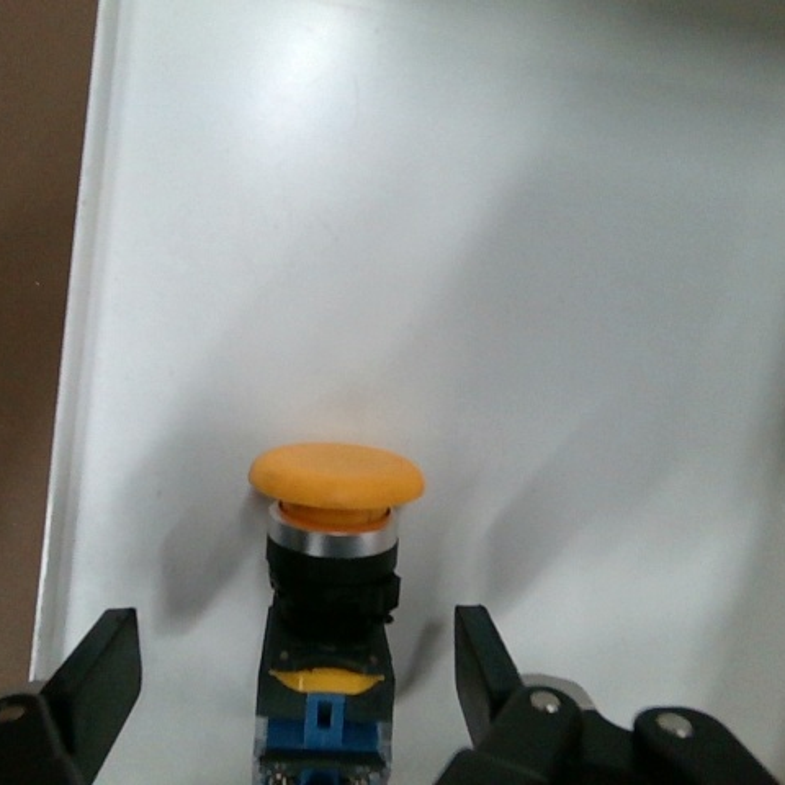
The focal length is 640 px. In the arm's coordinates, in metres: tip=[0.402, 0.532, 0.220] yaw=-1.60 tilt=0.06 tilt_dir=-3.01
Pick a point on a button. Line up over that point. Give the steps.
Button: at (334, 565)
Spot straight below the gripper: (295, 625)
Gap right in the picture ≈ 0.009 m
Gap up in the picture ≈ 0.026 m
Picture right, in the arm's axes = (cos(yaw), sin(yaw)) = (cos(-1.60), sin(-1.60)) = (-0.029, -1.000)
Picture up, in the arm's axes = (-sin(yaw), cos(yaw)) = (1.000, -0.029)
Move = gap right × picture right + gap up × picture up = 0.009 × (-0.029, -1.000) + 0.026 × (1.000, -0.029) = (0.026, -0.010) m
Target = tip + move = (0.402, 0.532) + (0.026, -0.010) = (0.428, 0.522) m
Length of the move = √(0.026² + (-0.010)²) = 0.028 m
Already lined up (within 0.02 m)? 0.028 ≥ 0.02, so no
